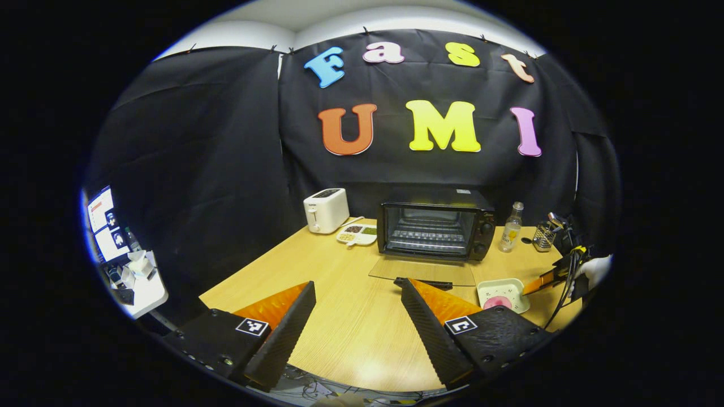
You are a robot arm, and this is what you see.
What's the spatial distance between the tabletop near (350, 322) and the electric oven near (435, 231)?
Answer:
Roughly 0.401 metres.
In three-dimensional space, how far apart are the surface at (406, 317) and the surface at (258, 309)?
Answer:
Roughly 0.321 metres.
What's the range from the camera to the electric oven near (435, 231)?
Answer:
Roughly 0.545 metres.
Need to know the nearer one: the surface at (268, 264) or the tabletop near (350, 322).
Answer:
The tabletop near (350, 322).
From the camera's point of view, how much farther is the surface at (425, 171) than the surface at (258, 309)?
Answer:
Roughly 0.642 metres.
